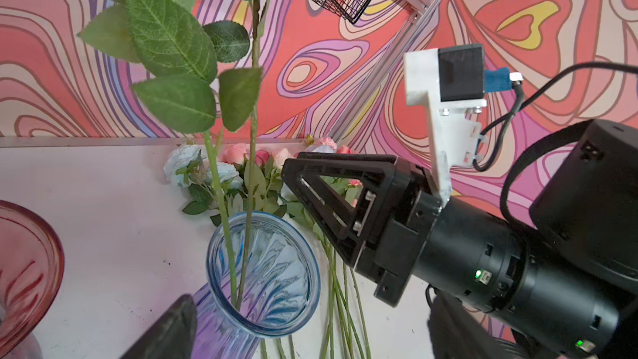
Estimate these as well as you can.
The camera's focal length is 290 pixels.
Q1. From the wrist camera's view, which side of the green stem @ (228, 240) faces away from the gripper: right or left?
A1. Left

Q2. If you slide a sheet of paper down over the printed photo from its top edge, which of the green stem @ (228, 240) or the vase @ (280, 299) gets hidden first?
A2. The green stem

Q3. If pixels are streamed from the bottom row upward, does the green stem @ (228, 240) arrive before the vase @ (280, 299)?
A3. No

